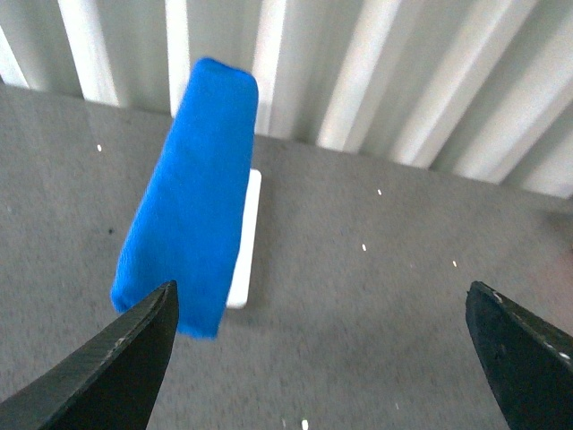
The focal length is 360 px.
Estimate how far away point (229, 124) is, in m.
0.390
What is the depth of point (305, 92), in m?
0.613
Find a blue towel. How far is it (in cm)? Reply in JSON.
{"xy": [183, 236], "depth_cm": 28.7}
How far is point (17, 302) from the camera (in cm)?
38.1
